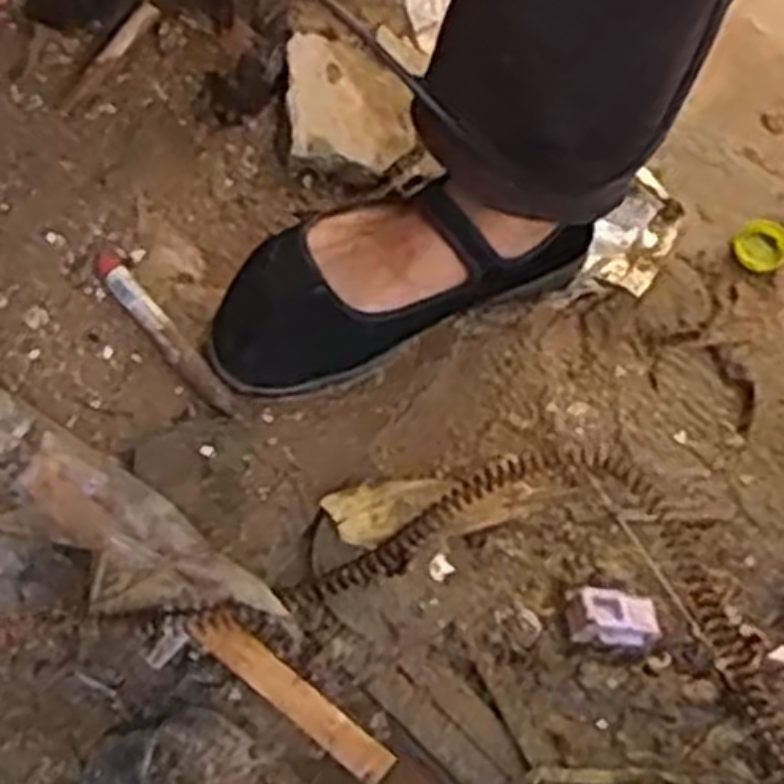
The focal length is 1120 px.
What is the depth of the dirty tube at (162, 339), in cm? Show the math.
Opposite edges: (97, 255), (228, 416)
Actual span ≈ 11.5 cm
Span in pixels = √((228 - 97)² + (416 - 255)²) = 208 px
Depth = focal length × actual span / span in pixels = 1120 × 11.5 / 208 = 61.9 cm
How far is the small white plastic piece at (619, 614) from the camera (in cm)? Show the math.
Opposite edges: (566, 614), (659, 624)
Actual span ≈ 4.8 cm
Span in pixels = √((659 - 566)² + (624 - 614)²) = 94 px
Depth = focal length × actual span / span in pixels = 1120 × 4.8 / 94 = 57.2 cm
